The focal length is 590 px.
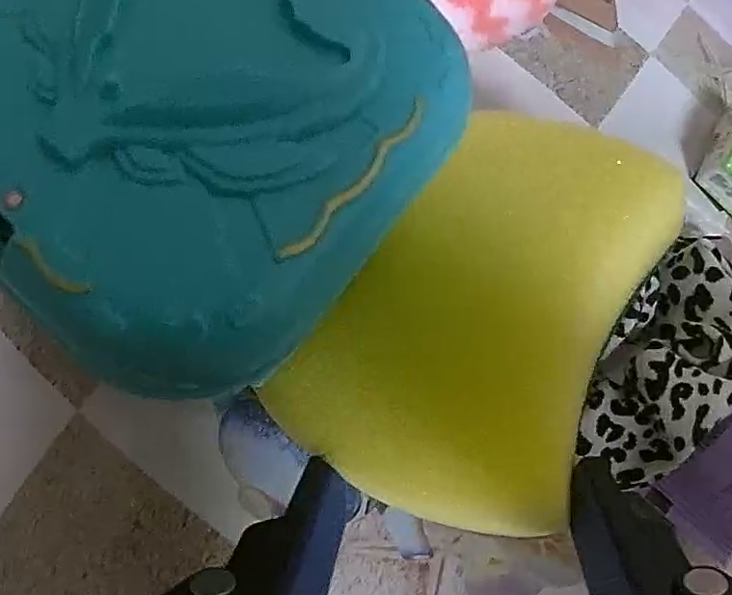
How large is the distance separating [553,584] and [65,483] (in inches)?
5.55

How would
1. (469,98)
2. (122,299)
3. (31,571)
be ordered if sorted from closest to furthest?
(122,299) → (469,98) → (31,571)

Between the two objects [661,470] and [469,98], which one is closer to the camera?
[469,98]

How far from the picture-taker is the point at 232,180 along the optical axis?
7.5 centimetres

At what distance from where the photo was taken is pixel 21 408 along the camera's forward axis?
0.454 ft

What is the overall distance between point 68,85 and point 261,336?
4.6cm

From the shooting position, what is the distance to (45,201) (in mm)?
70

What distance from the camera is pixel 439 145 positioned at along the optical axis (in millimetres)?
90

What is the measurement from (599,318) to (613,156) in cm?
3.6

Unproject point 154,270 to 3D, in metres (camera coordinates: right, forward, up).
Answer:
(-0.027, 0.071, 0.004)

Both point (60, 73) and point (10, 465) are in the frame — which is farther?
point (10, 465)

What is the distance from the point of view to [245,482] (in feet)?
0.484

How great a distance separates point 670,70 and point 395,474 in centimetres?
22.0

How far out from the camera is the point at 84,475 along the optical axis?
5.43 inches

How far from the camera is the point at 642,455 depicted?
0.446ft

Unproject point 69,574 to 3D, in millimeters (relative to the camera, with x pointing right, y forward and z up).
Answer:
(-80, 129, -70)

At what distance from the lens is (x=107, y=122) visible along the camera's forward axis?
0.073 m

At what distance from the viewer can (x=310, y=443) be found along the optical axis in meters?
0.129

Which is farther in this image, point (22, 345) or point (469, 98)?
point (22, 345)

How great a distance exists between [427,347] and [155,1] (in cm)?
7.6

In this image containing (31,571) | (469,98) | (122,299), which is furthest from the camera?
(31,571)

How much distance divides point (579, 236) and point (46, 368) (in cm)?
13.6

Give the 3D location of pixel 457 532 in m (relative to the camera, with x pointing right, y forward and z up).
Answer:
(0.024, 0.154, -0.066)
